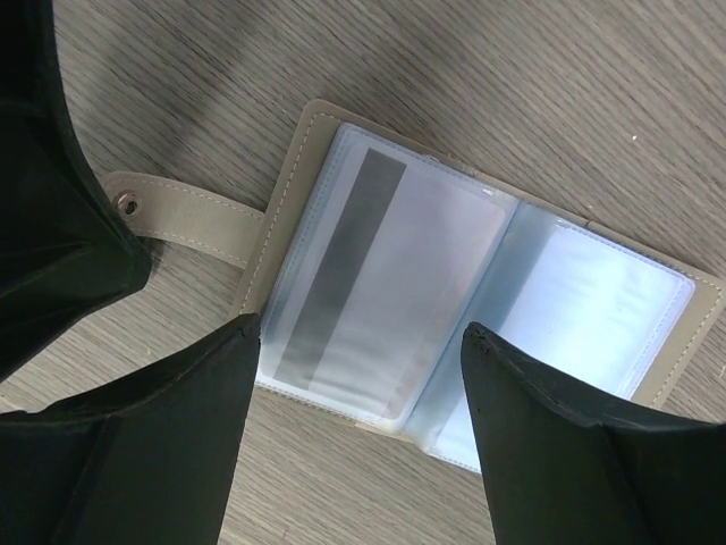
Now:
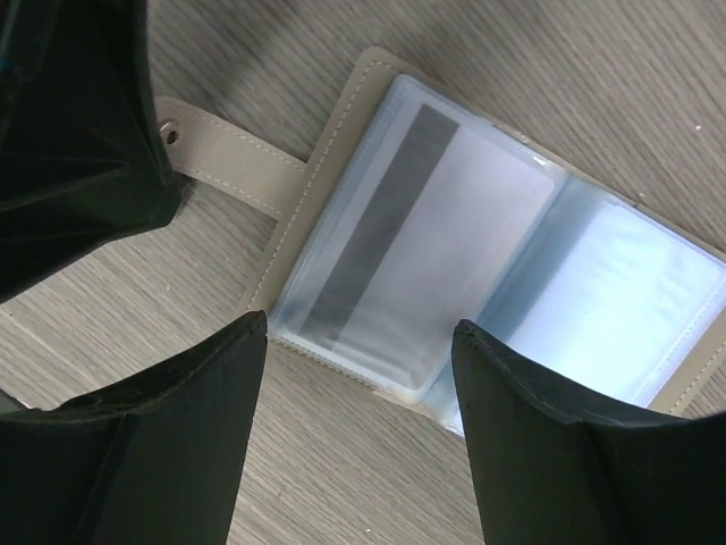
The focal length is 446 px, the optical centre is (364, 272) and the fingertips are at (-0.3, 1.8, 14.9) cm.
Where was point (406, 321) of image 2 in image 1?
[377, 355]
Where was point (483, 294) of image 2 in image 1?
[451, 320]
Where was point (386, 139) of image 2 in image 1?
[337, 185]
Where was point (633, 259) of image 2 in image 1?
[590, 278]
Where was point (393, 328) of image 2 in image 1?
[365, 363]
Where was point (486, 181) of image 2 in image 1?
[439, 214]
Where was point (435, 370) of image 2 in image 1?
[411, 398]
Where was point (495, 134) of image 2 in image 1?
[441, 170]
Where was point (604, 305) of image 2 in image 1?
[567, 324]
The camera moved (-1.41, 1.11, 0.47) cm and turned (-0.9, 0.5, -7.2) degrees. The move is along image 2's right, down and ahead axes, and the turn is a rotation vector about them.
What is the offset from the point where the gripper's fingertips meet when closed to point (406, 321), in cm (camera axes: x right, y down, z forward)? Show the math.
In image 1: (377, 355)
Lens distortion: small
Without the rotation = (377, 355) rotated by (0.9, -0.5, 7.2) degrees = (363, 349)
Shift in x = 363 − 406 = -43 px
Pixels from centre = 363 − 364 = -1 px
Depth = (focal length × move right − pixels from centre × move ahead) / shift = (446 × (-1.41) − (-1) × 0.47) / (-43) = (-628.86 − (-0.47)) / (-43) = -628.39 / (-43) = 14.6 cm
Right of the camera = (x − centre x) × depth / focal length = (406 − 364) × 14.6 / 446 = 1.4 cm
Down from the camera = (y − centre y) × depth / focal length = (321 − 272) × 14.6 / 446 = 1.6 cm
Offset = (right, down, depth) − fingertips = (1.4, 1.6, 14.6) − (-0.3, 1.8, 14.9) = (1.7, -0.2, -0.3) cm
Between the fingers? yes
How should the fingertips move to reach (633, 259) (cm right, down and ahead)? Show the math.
In image 1: (590, 278)
Lens distortion: small
Without the rotation = (590, 278) rotated by (0.9, -0.5, 7.2) degrees = (583, 299)
Shift in x = 583 − 633 = -50 px
Pixels from centre = 583 − 364 = 219 px
Depth = (focal length × move right − pixels from centre × move ahead) / shift = (446 × (-1.41) − 219 × 0.47) / (-50) = (-628.86 − 102.93) / (-50) = -731.79 / (-50) = 14.6 cm
Right of the camera = (x − centre x) × depth / focal length = (633 − 364) × 14.6 / 446 = 8.8 cm
Down from the camera = (y − centre y) × depth / focal length = (259 − 272) × 14.6 / 446 = -0.4 cm
Offset = (right, down, depth) − fingertips = (8.8, -0.4, 14.6) − (-0.3, 1.8, 14.9) = (9.1, -2.2, -0.3) cm
Between the fingers? no
